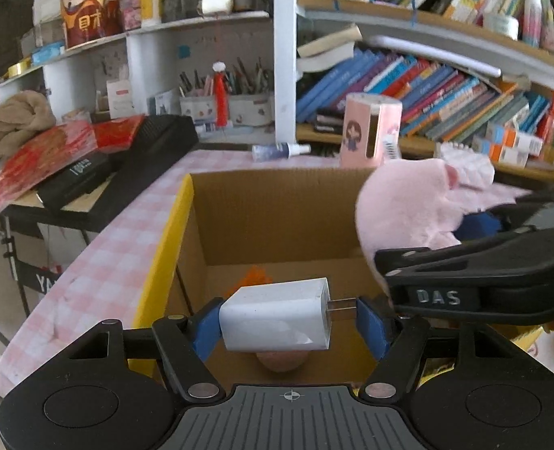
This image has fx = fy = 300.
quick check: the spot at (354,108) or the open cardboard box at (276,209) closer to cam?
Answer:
The open cardboard box at (276,209).
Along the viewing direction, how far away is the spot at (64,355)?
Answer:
6.5 cm.
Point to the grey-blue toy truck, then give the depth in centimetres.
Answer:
I can't answer that: there isn't a grey-blue toy truck in the photo.
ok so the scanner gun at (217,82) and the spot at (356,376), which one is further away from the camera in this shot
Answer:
No scanner gun in view, so I can't say.
